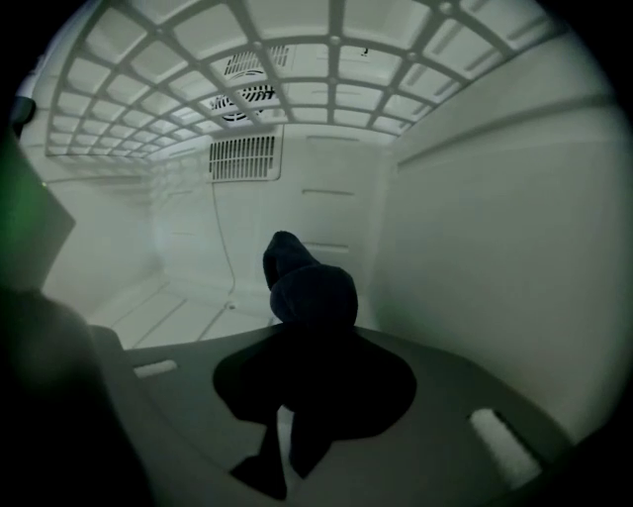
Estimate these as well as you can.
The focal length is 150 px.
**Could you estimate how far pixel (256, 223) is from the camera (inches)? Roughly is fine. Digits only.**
7

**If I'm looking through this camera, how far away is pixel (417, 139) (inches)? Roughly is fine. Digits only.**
3

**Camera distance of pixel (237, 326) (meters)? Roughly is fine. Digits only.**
0.14

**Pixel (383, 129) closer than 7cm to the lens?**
No

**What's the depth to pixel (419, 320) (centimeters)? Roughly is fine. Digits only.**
8

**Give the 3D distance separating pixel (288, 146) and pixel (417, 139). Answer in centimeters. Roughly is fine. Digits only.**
13

